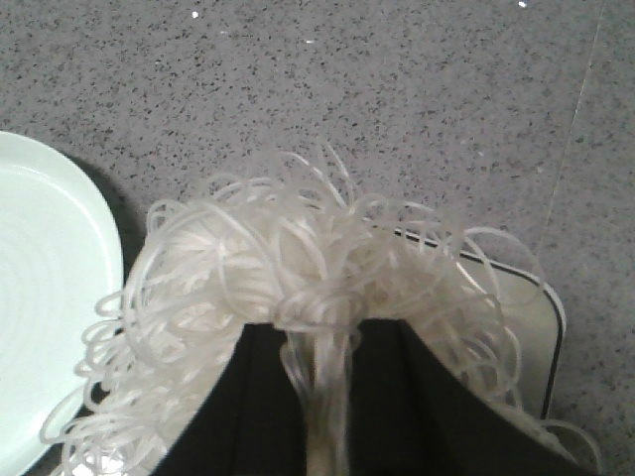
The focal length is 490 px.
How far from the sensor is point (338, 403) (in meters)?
0.10

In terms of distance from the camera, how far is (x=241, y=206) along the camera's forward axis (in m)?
0.15

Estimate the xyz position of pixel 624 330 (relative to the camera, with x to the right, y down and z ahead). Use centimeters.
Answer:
(14.1, 4.7, 22.5)

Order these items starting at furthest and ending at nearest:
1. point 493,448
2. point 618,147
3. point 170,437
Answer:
point 618,147, point 170,437, point 493,448

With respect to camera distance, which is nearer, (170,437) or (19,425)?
(170,437)

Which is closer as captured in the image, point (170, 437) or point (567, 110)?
point (170, 437)

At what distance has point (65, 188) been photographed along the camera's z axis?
0.816 ft

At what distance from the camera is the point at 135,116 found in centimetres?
27.7

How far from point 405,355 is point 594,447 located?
0.527 ft

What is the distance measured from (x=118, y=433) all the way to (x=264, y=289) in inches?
2.50

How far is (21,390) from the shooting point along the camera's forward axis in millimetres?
214

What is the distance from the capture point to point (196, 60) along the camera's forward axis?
11.51 inches

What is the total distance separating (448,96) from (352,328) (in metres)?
0.21

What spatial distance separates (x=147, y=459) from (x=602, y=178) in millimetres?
245

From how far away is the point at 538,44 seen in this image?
0.955 ft

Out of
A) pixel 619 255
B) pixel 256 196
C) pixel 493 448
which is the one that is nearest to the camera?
pixel 493 448

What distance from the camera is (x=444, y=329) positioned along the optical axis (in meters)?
0.15

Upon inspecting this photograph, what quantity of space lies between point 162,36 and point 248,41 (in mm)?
53

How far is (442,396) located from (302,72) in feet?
0.78

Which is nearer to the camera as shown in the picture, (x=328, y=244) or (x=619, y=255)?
(x=328, y=244)

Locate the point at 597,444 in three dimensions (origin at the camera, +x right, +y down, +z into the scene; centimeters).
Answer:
(11.9, 9.2, 20.7)

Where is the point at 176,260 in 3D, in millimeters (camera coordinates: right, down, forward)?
(-43, 11, 153)

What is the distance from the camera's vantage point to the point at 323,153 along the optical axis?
10.44 inches
